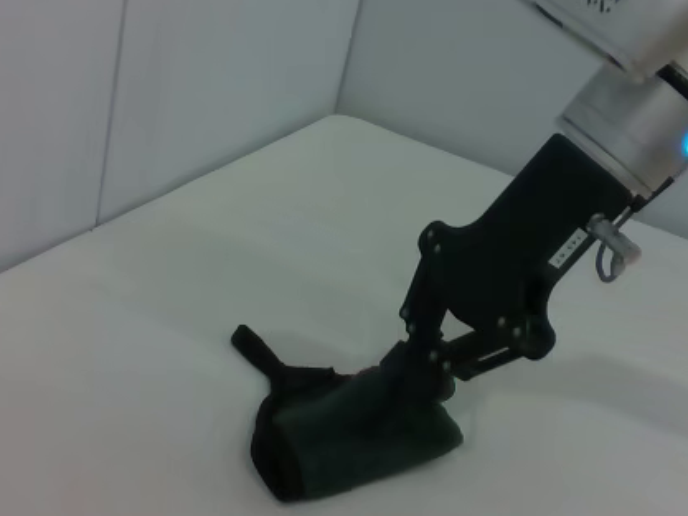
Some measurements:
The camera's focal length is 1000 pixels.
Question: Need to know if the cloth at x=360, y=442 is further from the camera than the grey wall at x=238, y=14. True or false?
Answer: false

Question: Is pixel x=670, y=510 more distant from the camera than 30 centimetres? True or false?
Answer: true

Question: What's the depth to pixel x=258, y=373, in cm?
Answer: roughly 55.5 centimetres

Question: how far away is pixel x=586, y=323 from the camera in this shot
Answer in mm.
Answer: roughly 703 millimetres

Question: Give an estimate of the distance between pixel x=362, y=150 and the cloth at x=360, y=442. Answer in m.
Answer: roughly 0.450 metres

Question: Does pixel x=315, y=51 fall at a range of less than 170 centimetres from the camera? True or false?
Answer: true

